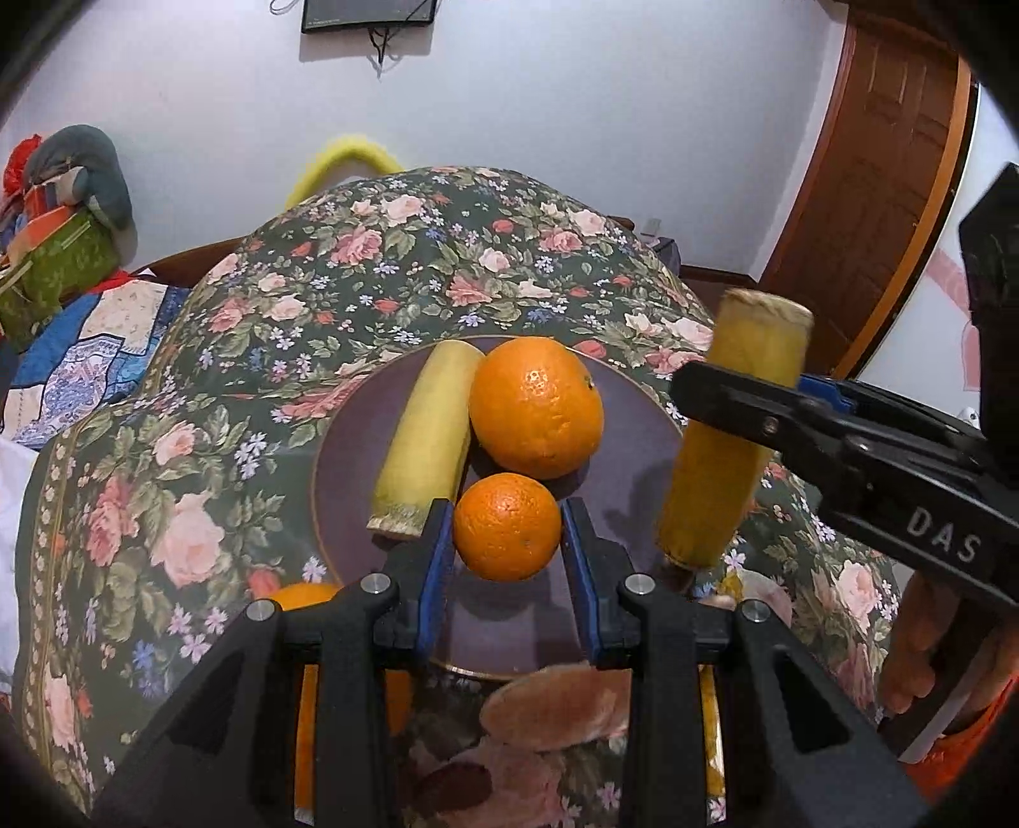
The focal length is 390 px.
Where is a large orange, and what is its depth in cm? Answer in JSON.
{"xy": [535, 404], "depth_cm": 16.0}
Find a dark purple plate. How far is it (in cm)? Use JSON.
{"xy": [504, 630], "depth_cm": 14.0}
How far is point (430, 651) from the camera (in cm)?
6.8
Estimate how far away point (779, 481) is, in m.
0.222
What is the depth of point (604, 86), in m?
1.024
